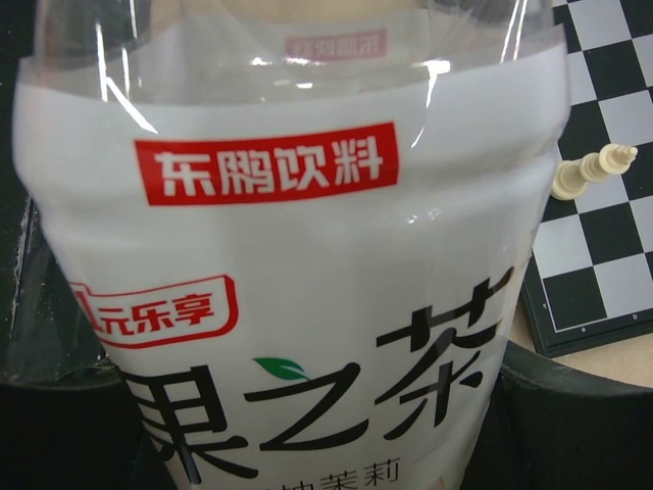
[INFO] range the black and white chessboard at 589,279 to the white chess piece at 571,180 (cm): 6.7
